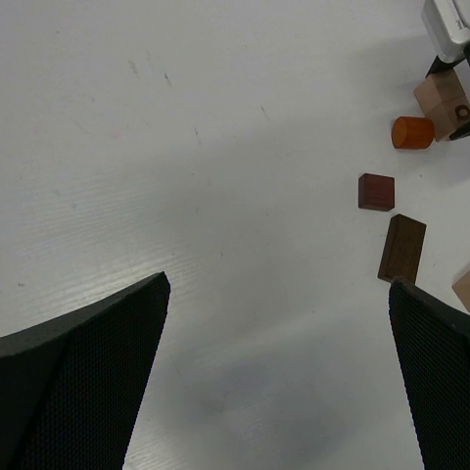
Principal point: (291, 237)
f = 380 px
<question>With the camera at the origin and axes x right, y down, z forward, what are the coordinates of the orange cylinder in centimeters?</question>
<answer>(11.1, -9.5, 34.6)</answer>
